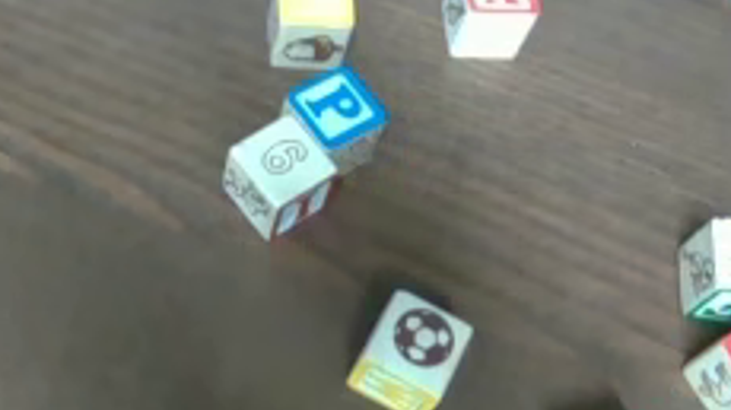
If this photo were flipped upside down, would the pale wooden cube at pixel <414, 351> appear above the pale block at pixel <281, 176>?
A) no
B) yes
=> B)
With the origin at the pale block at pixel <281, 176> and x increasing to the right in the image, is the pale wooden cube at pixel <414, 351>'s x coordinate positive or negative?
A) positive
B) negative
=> A)
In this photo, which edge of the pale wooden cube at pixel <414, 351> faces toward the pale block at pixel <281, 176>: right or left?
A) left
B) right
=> A)
